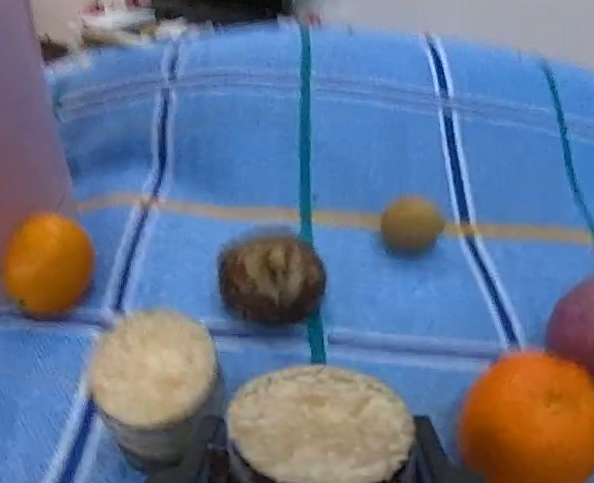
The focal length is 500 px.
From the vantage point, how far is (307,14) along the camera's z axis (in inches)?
62.08

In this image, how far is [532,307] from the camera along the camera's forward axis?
0.193 meters

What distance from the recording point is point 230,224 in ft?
0.738

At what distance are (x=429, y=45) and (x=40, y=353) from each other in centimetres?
26.9

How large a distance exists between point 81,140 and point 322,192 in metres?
0.144

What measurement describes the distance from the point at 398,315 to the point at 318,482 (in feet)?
0.373

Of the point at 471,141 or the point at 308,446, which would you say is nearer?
the point at 308,446

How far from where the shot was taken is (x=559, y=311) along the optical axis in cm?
14.7

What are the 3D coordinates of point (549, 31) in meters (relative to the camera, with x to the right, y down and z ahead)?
(0.666, -0.587, 1.127)

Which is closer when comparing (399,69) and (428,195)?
(428,195)

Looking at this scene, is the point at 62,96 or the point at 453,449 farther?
the point at 62,96

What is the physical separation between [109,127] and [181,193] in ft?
0.223

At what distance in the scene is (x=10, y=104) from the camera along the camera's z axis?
0.539ft

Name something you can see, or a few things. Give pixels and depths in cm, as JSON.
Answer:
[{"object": "blue plaid cloth", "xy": [491, 141], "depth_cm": 25.8}]

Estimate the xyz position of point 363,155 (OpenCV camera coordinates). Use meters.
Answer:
(0.033, -0.044, 0.248)

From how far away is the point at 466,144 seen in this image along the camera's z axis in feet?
0.837

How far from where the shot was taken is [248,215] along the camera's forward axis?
0.758 feet

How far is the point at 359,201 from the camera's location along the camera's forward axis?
23.8 centimetres
